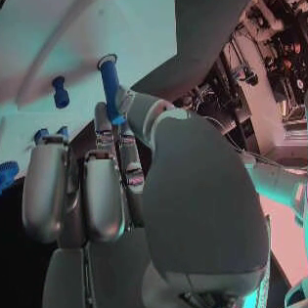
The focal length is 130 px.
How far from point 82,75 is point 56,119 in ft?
0.24

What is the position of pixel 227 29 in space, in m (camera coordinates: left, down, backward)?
(-0.147, -0.199, -0.192)

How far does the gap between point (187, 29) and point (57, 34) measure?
0.531ft

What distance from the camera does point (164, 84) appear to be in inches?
12.76

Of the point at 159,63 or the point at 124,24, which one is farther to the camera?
the point at 159,63

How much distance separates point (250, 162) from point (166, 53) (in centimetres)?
43.4

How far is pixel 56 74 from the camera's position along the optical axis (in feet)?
0.28

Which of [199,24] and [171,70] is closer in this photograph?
[199,24]

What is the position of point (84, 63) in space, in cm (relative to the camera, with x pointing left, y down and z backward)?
(6.4, -6.7, -9.9)

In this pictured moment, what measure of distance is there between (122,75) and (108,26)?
0.271 feet

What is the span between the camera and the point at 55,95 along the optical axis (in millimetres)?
91

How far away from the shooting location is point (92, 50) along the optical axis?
9.4cm

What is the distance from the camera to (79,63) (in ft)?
0.31

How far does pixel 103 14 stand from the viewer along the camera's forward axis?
7.1cm

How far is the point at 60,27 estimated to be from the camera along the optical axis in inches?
2.27

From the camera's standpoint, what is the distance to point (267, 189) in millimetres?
329

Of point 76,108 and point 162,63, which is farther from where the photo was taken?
point 162,63

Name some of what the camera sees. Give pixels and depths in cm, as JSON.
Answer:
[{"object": "short peg", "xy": [60, 91], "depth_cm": 9.2}, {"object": "long blue peg", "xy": [109, 90], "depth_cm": 11.3}]
